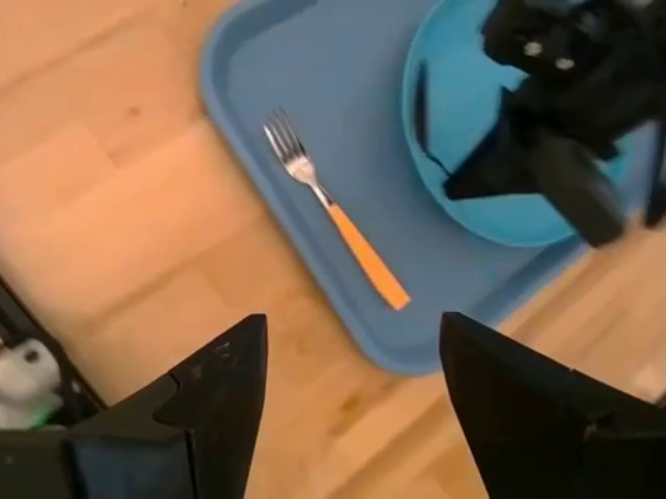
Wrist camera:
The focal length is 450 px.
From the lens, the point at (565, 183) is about 9 in away.
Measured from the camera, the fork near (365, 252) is 16 in away.
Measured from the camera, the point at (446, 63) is 17 in away.
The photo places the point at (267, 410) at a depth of 15 in.
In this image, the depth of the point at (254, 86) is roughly 15 in.
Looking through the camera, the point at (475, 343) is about 3 in away.
